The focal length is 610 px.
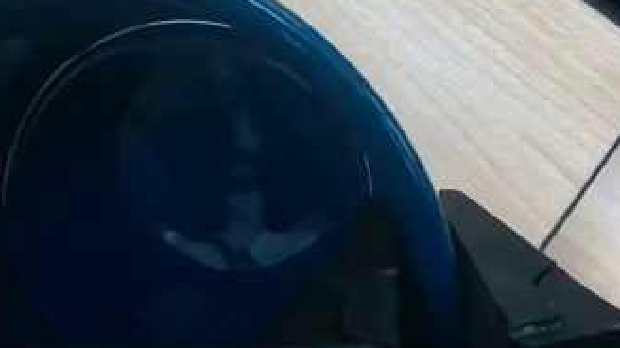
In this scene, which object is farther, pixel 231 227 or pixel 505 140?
pixel 505 140

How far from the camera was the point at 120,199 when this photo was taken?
0.153m

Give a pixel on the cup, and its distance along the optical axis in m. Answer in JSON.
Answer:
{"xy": [371, 288], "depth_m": 0.072}

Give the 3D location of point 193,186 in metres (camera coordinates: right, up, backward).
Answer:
(-0.028, -0.003, -0.151)

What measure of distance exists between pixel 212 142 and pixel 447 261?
8.0 cm

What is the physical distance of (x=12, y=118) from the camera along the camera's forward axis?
0.141 m

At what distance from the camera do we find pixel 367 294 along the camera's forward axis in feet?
0.232

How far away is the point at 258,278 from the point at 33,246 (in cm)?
5.4

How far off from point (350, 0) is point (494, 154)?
0.078 m

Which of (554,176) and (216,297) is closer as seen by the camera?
(216,297)

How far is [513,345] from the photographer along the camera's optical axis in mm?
64

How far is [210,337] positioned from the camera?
0.155 meters

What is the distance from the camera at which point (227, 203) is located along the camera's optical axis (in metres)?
0.151

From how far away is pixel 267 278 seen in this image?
0.503 ft

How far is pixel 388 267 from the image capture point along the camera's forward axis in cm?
7.7

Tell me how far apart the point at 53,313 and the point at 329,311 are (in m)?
0.108

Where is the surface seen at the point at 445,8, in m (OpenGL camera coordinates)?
(0.051, 0.062, -0.224)

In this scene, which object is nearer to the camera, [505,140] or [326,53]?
[326,53]
